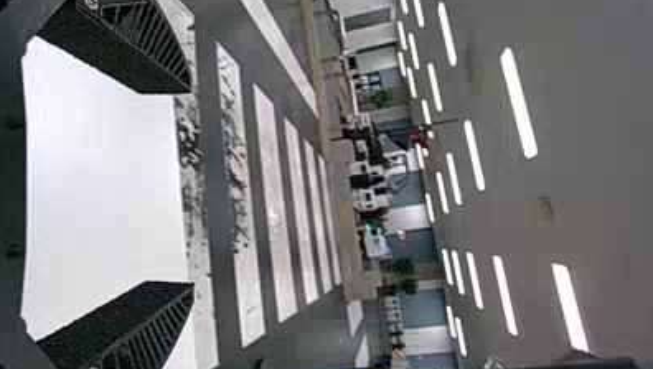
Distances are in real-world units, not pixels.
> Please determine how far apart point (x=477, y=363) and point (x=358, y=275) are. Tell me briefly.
Best guess: 5.06 m.
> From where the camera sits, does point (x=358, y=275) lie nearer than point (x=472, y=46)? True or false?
False
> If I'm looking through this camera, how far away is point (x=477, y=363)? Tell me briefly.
Maybe 9.14 m.
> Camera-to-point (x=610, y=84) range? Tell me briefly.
Roughly 2.43 m.
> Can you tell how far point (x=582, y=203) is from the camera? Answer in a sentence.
I'd say 3.04 m.
